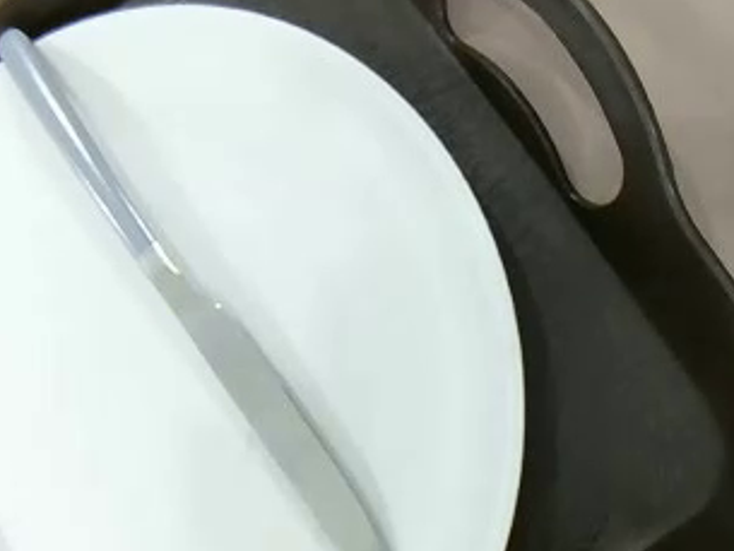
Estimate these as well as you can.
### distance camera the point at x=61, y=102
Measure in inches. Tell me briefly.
The camera is separated from the point at x=61, y=102 by 10.5 inches.

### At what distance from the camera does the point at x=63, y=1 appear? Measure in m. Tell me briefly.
From the lens, the point at x=63, y=1 is about 0.289 metres away.

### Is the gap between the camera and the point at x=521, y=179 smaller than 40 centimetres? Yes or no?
Yes

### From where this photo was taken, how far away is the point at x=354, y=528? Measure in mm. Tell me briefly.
In camera coordinates, the point at x=354, y=528 has a depth of 227 millimetres.

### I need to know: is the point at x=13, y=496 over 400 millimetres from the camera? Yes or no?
No

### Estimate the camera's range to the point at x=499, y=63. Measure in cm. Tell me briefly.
The camera is separated from the point at x=499, y=63 by 26.1 centimetres.

